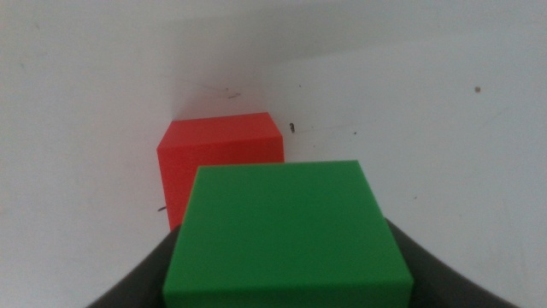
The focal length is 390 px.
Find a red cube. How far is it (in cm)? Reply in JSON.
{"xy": [236, 139], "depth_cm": 14.5}
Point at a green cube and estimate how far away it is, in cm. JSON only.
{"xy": [285, 242], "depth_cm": 9.1}
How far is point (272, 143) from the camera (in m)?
0.147
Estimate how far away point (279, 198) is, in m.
0.107
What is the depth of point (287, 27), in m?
0.181
